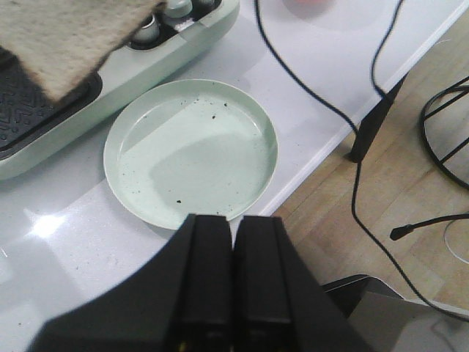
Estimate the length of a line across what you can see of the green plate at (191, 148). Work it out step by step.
True size ≈ 18.4 cm
Edges: (104, 167), (275, 138)
Size in pixels = sqrt((275 - 104)^2 + (167 - 138)^2) = 173 px
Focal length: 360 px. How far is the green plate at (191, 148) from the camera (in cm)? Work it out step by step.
Depth = focal length * true size / size in pixels = 360 * 18.4 / 173 = 38.3 cm
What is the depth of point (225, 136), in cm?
41.0
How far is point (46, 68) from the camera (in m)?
0.234
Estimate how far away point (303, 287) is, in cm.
8.0
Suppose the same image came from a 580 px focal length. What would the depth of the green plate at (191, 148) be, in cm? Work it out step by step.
Depth = focal length * true size / size in pixels = 580 * 18.4 / 173 = 61.7 cm
